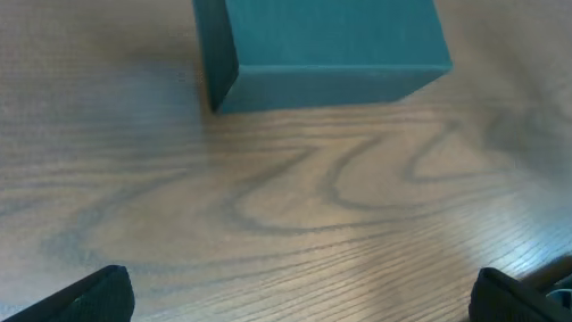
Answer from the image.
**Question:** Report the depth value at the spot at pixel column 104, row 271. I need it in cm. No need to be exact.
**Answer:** 9cm

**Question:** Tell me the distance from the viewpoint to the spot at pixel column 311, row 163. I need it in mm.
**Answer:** 337mm

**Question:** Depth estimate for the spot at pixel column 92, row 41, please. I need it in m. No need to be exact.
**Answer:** 0.29m

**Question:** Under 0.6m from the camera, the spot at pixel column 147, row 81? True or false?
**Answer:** True

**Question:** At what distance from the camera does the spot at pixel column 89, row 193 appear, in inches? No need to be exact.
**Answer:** 10in

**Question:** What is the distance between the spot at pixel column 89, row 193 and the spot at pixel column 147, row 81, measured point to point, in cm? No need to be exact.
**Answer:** 10cm

